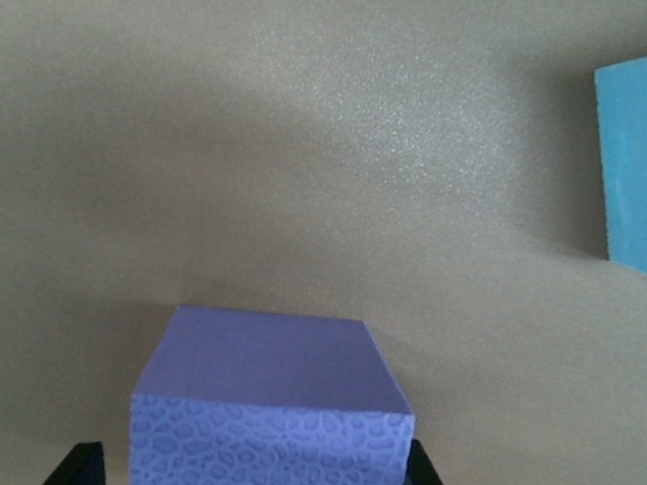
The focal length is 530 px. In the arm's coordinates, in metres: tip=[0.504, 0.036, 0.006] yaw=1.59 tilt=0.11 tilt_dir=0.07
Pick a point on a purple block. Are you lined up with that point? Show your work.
Purple block: pixel (268, 463)
Where the gripper would land: (248, 454)
Gap right in the picture ~ 0.007 m
Gap up in the picture ~ 0.028 m
Picture right, in the arm's axes = (cos(yaw), sin(yaw)) = (cos(1.59), sin(1.59)) = (-0.019, 1.000)
Picture up, in the arm's axes = (-sin(yaw), cos(yaw)) = (-1.000, -0.019)
Move = gap right * picture right + gap up * picture up = 0.007 * (-0.019, 1.000) + 0.028 * (-1.000, -0.019) = (-0.028, 0.006) m
Goal = tip + move = (0.504, 0.036) + (-0.028, 0.006) = (0.476, 0.042) m
Length of the move = sqrt((-0.028)**2 + 0.006**2) = 0.029 m
Lined up (within 0.02 m)? 0.029 >= 0.02, so no
